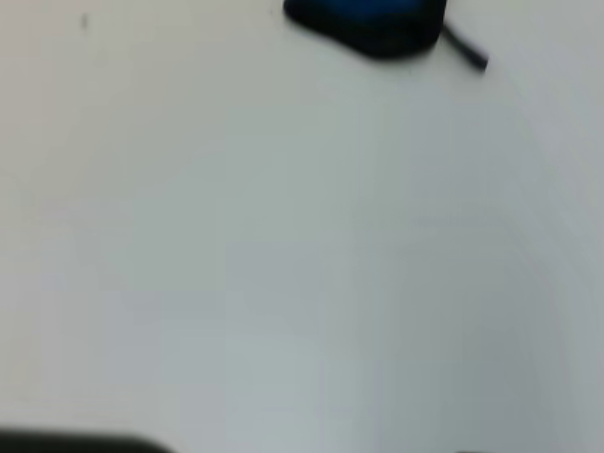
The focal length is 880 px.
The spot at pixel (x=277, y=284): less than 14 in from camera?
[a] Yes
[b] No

[b] No

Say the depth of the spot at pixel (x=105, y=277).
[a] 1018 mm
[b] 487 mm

[b] 487 mm

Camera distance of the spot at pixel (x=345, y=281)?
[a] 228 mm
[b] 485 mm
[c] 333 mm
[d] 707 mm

[b] 485 mm

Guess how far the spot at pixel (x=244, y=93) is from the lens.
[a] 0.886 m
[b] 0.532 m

[b] 0.532 m

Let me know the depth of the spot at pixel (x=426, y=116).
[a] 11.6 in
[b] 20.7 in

[b] 20.7 in

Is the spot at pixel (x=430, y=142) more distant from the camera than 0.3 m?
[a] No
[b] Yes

[b] Yes

